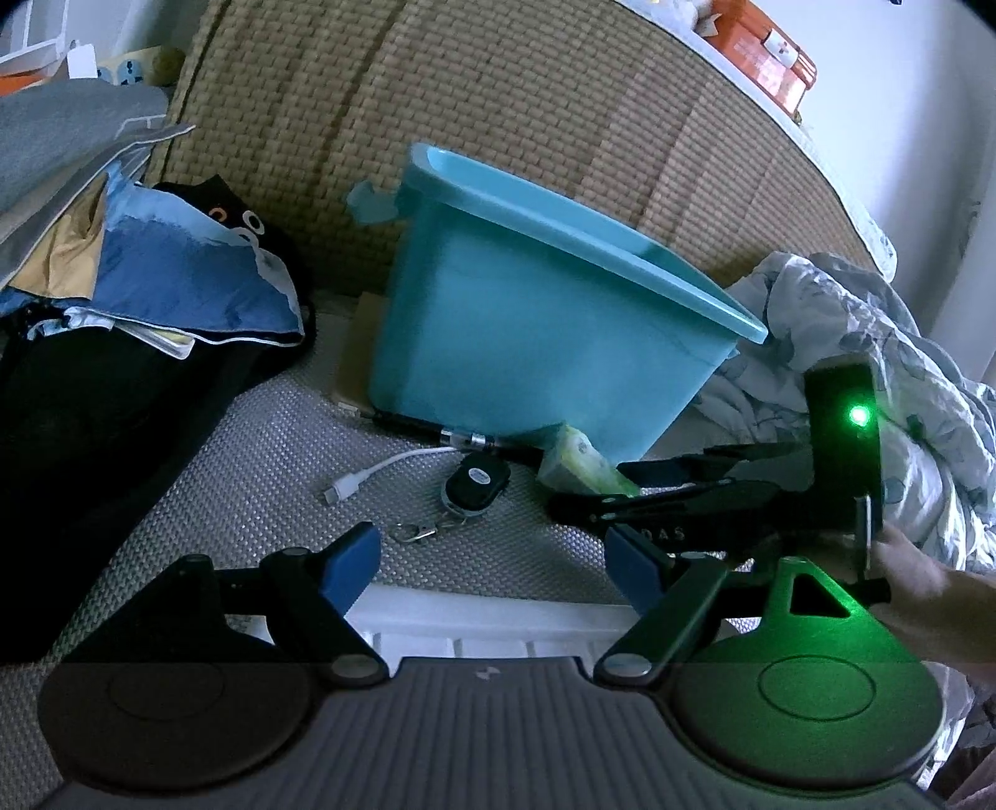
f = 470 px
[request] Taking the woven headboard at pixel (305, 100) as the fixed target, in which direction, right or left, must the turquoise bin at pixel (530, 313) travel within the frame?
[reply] left
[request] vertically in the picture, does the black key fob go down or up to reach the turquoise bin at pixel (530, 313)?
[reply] up
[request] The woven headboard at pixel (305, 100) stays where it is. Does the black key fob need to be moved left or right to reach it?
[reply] left
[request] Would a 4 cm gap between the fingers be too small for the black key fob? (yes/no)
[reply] no
